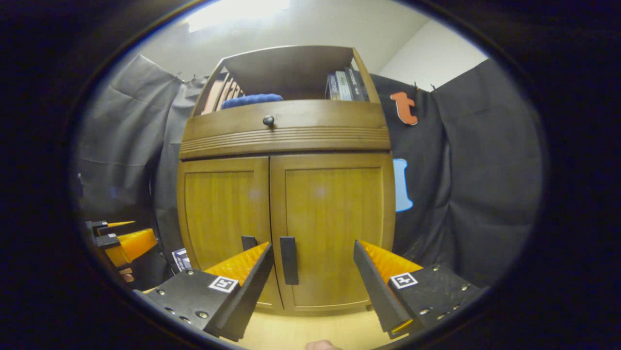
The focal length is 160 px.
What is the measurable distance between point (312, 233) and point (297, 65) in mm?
885

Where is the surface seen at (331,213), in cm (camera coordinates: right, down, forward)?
(4.1, 8.1, 30.9)

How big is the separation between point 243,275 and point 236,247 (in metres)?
0.27

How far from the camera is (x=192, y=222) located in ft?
0.99

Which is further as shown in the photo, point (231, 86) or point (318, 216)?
point (231, 86)

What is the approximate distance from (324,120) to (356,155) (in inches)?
4.64

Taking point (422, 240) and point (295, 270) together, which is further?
point (422, 240)

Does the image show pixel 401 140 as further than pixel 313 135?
Yes

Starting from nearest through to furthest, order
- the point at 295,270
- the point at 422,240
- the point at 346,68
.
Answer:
the point at 295,270 → the point at 346,68 → the point at 422,240

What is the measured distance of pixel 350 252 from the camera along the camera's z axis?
0.30 metres

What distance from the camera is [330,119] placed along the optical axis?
34.0 centimetres

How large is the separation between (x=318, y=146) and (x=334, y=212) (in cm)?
15.9

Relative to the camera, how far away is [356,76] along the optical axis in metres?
0.50

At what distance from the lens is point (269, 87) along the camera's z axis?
0.83 m

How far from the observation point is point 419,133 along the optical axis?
0.89 meters

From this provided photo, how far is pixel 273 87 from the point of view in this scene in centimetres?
83.1

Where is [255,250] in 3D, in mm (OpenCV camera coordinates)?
(-55, 80, 132)

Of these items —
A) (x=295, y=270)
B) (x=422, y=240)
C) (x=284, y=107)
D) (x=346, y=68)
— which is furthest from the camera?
(x=422, y=240)

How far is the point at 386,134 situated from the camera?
1.092ft

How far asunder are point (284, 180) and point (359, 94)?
437 millimetres

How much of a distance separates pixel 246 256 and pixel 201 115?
1.474ft

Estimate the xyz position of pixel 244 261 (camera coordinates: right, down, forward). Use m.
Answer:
(-0.058, 0.080, 0.107)

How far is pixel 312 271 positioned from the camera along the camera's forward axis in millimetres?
293
